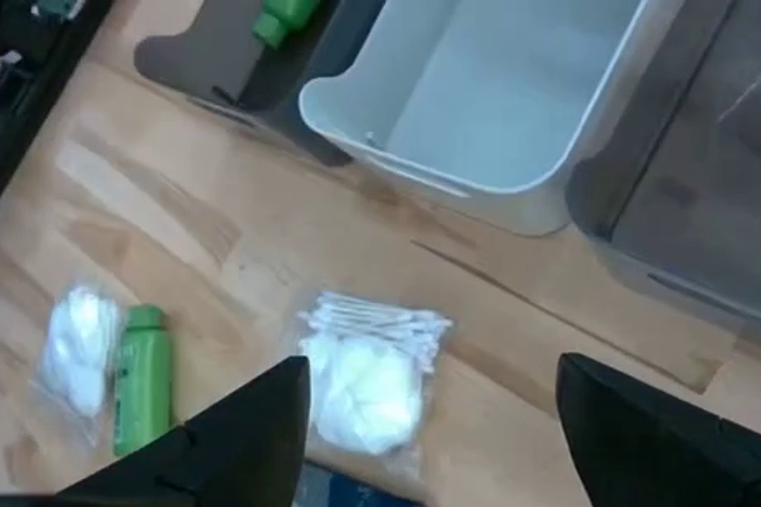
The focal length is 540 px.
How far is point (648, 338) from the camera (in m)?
0.252
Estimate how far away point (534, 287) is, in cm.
27.9
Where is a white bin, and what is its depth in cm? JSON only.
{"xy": [468, 99], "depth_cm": 31.7}
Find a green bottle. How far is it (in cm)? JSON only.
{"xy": [142, 381], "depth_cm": 33.9}
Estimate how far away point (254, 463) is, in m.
0.076
